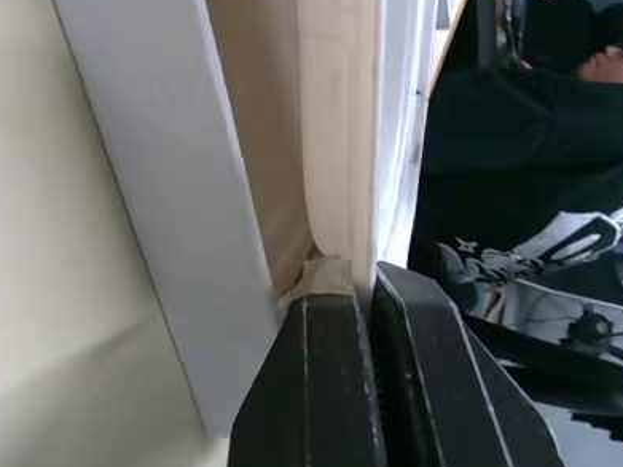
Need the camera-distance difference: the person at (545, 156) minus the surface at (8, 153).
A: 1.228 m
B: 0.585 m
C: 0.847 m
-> C
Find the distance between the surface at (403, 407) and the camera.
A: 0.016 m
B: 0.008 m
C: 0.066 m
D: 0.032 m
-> C
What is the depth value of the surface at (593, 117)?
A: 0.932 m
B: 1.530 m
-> A
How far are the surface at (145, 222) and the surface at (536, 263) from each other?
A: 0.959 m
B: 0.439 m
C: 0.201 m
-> A
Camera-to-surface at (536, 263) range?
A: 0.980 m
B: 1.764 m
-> A
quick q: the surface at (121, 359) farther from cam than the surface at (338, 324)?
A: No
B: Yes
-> B
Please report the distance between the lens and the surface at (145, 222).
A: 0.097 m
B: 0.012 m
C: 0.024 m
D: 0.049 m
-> A
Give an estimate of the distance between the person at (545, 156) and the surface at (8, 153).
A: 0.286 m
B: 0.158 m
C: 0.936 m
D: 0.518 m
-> C
